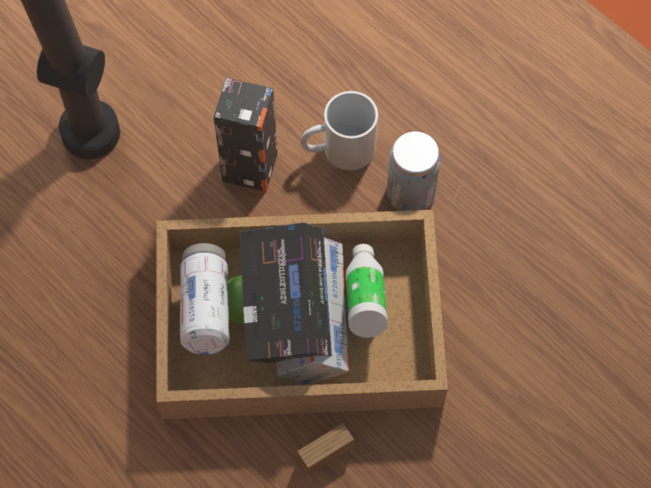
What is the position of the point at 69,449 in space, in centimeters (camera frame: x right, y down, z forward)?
(-34.2, 27.4, 202.8)

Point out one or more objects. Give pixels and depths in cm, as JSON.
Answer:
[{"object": "jar", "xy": [204, 299], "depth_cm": 199.1}, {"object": "mug", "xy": [347, 122], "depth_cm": 221.6}]

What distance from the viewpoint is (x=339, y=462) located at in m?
2.02

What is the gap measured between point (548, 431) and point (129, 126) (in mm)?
749

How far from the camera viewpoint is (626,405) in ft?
6.74

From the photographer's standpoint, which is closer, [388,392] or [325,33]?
[388,392]

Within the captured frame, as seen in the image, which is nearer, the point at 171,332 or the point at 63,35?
the point at 63,35

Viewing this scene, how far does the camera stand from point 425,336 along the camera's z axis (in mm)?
2091

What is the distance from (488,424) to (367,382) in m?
0.18

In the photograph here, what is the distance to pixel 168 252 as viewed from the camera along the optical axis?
2.08 m

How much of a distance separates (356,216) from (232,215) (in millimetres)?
195

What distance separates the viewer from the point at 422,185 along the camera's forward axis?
2.09 meters

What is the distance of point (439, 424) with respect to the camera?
204.2cm

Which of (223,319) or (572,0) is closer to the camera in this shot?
(223,319)

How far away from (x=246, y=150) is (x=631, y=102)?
1.932 ft

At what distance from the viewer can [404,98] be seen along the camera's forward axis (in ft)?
7.37

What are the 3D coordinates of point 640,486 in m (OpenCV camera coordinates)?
(0.417, 0.321, 2.008)

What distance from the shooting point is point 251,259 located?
1997 mm
